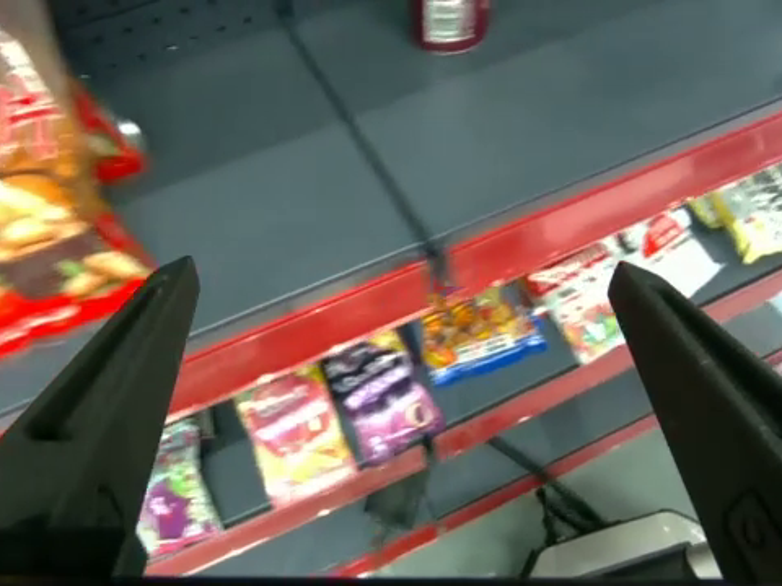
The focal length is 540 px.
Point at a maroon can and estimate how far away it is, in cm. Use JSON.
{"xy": [445, 31], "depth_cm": 42.8}
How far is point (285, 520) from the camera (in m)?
0.69
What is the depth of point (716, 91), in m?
0.38
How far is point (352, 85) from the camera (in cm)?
43.5
